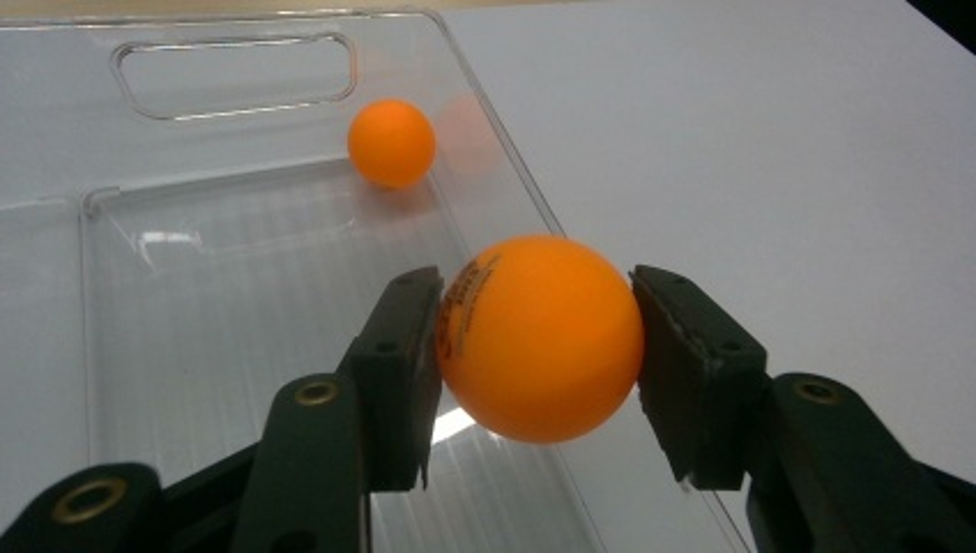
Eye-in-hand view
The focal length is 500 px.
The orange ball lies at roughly 71 mm from the camera.
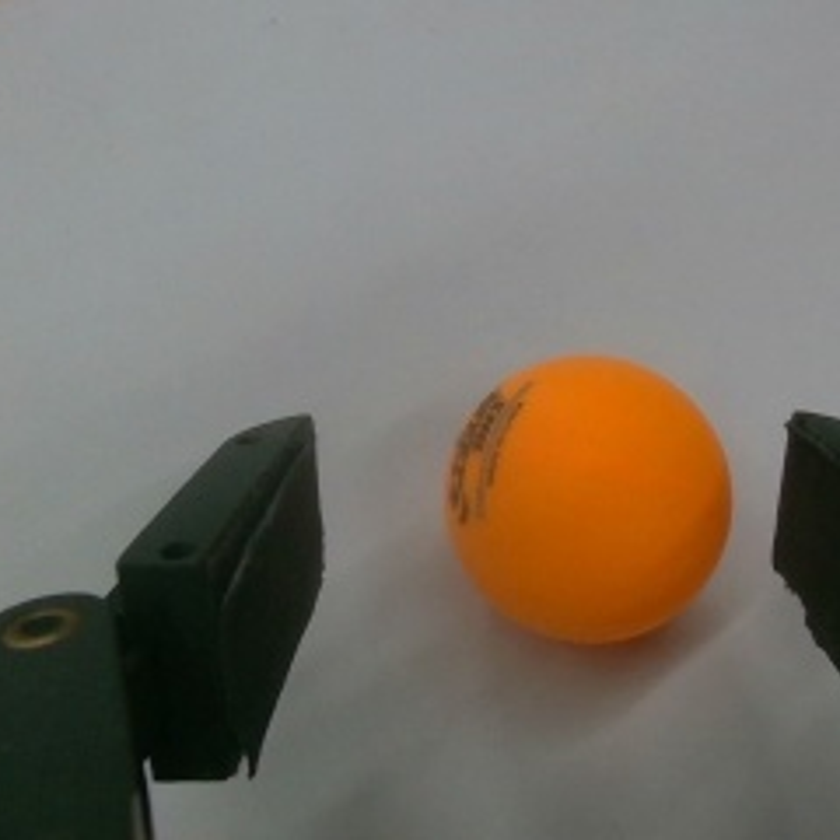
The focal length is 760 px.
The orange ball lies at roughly 93 mm from the camera.
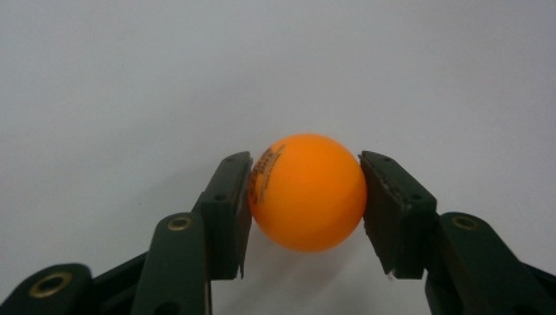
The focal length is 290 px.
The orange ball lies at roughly 71 mm from the camera.
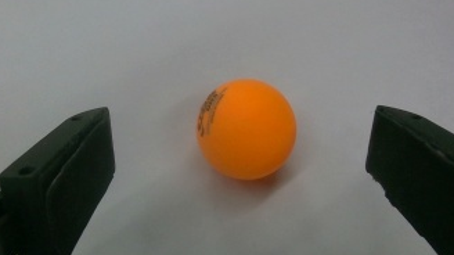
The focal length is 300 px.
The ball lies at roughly 106 mm from the camera.
